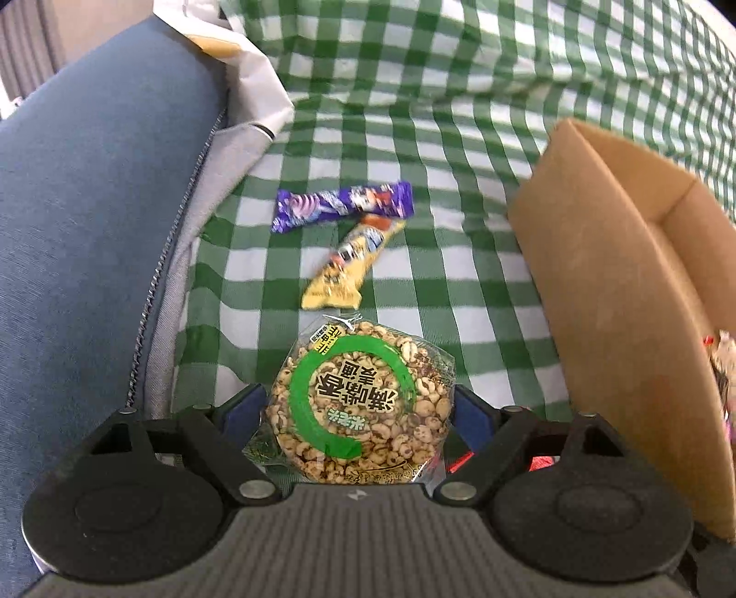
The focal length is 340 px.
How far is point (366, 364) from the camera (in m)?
0.137
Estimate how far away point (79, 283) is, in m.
0.122
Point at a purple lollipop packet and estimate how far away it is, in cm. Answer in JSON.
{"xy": [392, 200], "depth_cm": 27.6}
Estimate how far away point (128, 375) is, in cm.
16.8
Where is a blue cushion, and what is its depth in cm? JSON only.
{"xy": [100, 152], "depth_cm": 14.1}
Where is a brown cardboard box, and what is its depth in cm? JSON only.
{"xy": [627, 244], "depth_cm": 17.2}
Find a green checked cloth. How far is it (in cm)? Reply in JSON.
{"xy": [445, 96], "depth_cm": 38.8}
